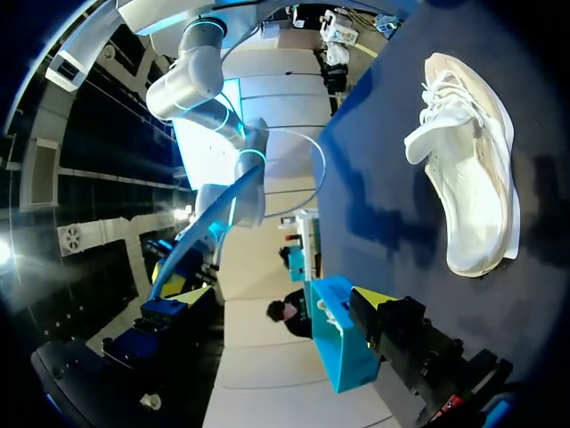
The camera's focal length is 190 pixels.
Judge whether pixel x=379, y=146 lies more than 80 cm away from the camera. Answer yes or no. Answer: no
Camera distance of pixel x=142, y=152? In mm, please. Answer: Depth: 3563 mm.
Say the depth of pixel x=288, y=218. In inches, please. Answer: The camera is 84.2 in from pixel x=288, y=218.
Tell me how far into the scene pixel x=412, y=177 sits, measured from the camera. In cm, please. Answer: Pixel x=412, y=177 sits about 30.4 cm away.
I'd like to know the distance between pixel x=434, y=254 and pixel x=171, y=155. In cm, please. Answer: That's roughly 612.8 cm.
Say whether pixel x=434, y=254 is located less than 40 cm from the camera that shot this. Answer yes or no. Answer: yes
